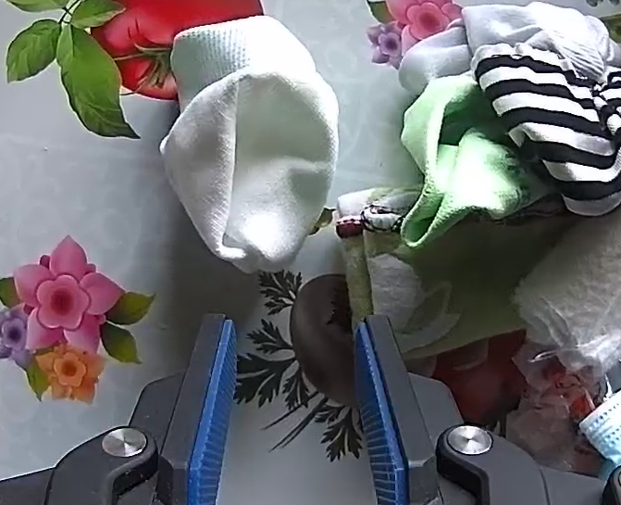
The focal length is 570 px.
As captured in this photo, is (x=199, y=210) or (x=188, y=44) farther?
(x=188, y=44)

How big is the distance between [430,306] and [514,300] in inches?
1.15

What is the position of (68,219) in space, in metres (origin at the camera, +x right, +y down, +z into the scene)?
(-0.087, -0.011, 0.192)

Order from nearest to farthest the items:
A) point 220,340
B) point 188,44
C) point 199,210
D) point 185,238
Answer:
point 220,340 < point 199,210 < point 188,44 < point 185,238

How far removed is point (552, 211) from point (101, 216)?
0.16 m

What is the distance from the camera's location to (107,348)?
190 mm

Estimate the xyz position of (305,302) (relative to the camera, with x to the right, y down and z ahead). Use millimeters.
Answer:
(-2, 18, 203)

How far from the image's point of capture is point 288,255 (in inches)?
6.49

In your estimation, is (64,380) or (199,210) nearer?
(199,210)

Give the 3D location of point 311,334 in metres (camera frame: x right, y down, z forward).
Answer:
(0.000, 0.029, 0.202)

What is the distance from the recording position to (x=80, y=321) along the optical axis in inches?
7.43

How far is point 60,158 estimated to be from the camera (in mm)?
193

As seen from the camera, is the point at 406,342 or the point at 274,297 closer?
the point at 406,342

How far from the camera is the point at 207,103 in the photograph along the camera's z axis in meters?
0.14

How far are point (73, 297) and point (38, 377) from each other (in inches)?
1.27

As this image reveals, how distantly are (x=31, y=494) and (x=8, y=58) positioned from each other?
180mm

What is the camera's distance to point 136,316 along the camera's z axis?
0.632 feet

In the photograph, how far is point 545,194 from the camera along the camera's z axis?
0.538 feet

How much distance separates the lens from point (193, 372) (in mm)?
103

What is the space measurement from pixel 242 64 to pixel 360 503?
15.9 centimetres

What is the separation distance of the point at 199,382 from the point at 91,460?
2.7 centimetres

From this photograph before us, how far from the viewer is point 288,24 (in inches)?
8.42

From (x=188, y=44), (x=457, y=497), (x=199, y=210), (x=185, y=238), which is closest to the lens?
(x=457, y=497)
